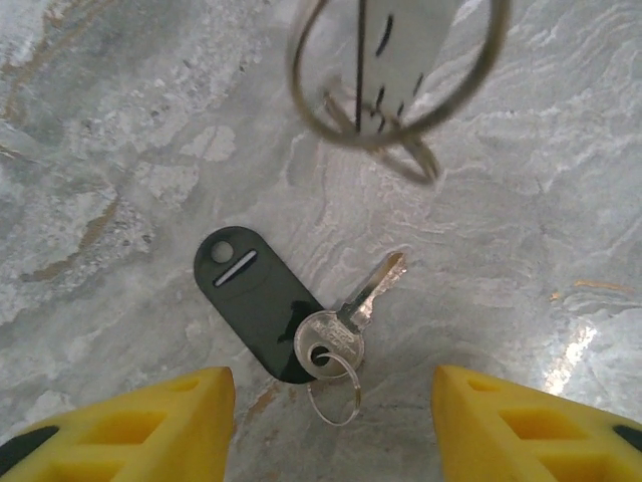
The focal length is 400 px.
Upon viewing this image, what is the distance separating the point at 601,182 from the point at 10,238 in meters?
0.174

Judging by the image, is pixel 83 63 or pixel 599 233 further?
pixel 83 63

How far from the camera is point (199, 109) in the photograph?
0.392 feet

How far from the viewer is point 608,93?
105mm

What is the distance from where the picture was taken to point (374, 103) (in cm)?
11.3

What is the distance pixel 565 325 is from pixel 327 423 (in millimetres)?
66

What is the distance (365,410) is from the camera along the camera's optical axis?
0.338ft

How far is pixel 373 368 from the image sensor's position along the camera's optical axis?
4.10 inches

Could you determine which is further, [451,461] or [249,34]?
[249,34]

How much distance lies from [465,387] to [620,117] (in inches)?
3.31

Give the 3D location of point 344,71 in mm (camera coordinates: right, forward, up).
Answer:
(5, 115, 50)

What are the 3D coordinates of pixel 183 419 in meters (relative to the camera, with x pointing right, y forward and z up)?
(-0.024, 0.067, -0.030)

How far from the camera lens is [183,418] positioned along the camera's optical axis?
0.220 feet

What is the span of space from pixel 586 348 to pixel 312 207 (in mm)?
80

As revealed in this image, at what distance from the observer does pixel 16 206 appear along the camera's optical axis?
0.124 m

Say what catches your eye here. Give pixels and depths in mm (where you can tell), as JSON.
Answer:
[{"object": "small split ring", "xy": [334, 396]}, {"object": "black fob", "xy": [251, 291], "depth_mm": 108}, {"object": "key", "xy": [350, 312], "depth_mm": 106}, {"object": "marble tabletop", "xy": [120, 151], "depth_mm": 121}, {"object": "keyring", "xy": [374, 141]}]

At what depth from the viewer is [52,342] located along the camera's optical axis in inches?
4.59

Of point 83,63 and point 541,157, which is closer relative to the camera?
point 541,157
